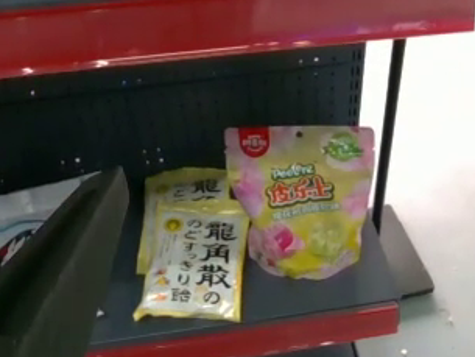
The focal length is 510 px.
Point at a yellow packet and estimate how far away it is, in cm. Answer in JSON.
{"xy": [201, 228], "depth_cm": 72.9}
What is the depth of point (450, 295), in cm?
125.5
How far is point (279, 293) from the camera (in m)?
0.681
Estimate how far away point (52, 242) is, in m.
0.096
